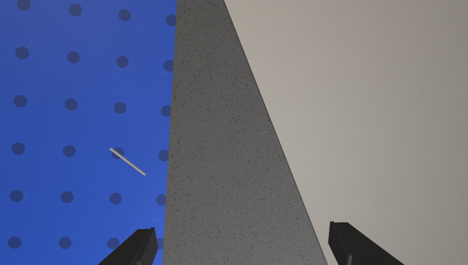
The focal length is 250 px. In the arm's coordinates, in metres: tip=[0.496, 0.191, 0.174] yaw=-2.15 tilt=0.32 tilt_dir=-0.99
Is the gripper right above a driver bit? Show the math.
Driver bit: pixel (127, 161)
Where the gripper would land: (218, 162)
Gap right in the image: about -0.096 m
Gap up in the image: about 0.008 m
Image right, in the arm's axes = (cos(yaw), sin(yaw)) = (cos(-2.15), sin(-2.15)) = (-0.547, -0.837)
Image up, in the arm's axes = (-sin(yaw), cos(yaw)) = (0.837, -0.547)
Move = gap right * image right + gap up * image up = -0.096 * (-0.547, -0.837) + 0.008 * (0.837, -0.547) = (0.059, 0.076) m
New position = tip + move = (0.496, 0.191) + (0.059, 0.076) = (0.555, 0.267) m
Length of the move = sqrt(0.059^2 + 0.076^2) = 0.096 m
Lined up (within 0.02 m)? 0.096 >= 0.02, so no
